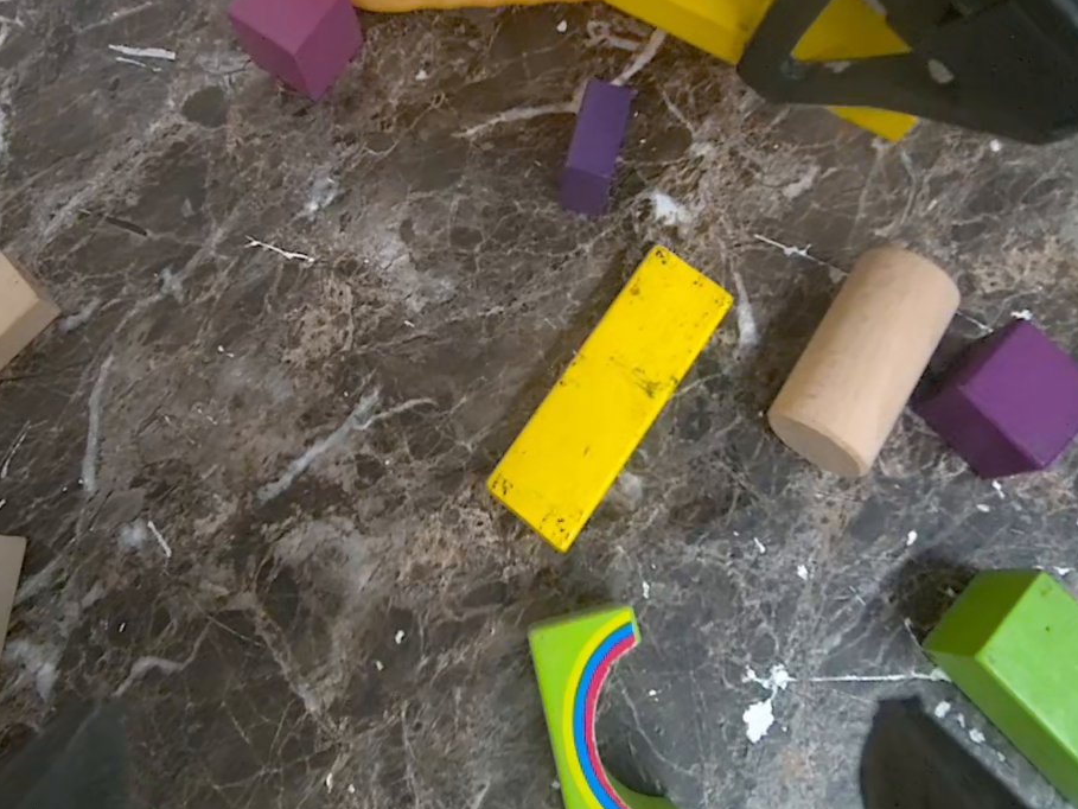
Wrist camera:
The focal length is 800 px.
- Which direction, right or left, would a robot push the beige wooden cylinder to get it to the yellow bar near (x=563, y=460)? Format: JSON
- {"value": "left"}
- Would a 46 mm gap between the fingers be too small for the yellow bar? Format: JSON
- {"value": false}
